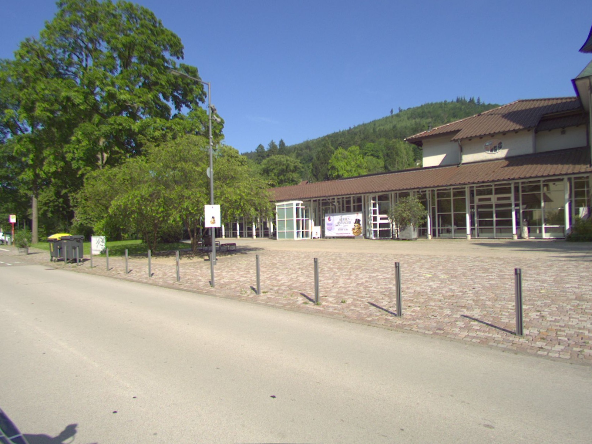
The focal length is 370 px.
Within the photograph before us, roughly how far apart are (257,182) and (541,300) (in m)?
13.8

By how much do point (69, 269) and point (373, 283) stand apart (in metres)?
14.1

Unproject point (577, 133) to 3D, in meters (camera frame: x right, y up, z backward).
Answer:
(17.81, 5.46, -24.30)

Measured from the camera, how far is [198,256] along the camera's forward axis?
63.4ft

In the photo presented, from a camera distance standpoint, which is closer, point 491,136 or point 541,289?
point 541,289

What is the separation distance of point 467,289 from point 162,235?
831 inches

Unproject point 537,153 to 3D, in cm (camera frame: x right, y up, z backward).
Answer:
(1533, 424, -2434)

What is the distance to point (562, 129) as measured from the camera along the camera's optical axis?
24.7 m

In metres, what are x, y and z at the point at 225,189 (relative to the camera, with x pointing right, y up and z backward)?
(-3.09, 1.37, -16.02)

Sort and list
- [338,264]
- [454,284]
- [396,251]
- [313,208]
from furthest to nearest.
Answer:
1. [313,208]
2. [396,251]
3. [338,264]
4. [454,284]

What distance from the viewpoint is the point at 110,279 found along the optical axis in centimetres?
1240

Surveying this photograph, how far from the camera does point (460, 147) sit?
2730 centimetres

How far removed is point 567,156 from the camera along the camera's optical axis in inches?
875

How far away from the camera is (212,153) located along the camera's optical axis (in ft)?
56.9

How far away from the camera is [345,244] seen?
78.4ft

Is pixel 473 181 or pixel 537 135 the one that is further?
pixel 537 135

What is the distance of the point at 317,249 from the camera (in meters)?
20.7

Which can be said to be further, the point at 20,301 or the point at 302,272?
the point at 302,272

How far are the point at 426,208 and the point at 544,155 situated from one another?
7.46 m

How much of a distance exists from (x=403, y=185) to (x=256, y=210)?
12.0 metres

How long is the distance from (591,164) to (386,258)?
13.3 m

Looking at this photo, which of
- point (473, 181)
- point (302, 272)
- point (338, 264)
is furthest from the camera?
point (473, 181)

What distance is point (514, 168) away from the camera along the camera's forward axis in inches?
881
